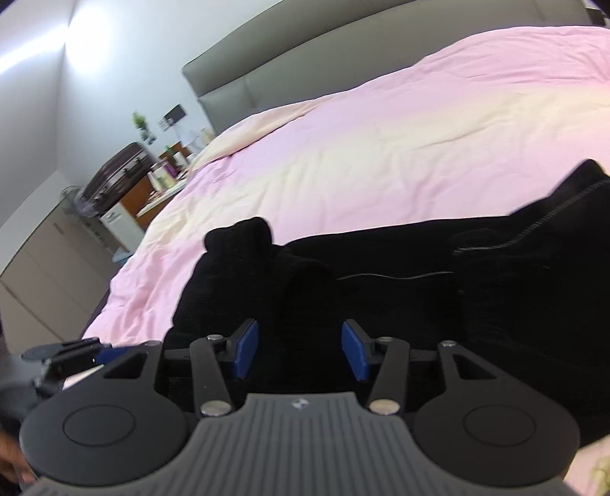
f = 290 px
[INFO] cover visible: yes
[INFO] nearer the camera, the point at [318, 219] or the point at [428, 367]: point at [428, 367]
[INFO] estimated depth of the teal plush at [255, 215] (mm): not visible
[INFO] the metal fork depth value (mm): no metal fork in view
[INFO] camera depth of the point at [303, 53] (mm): 931
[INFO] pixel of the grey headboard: [343, 49]
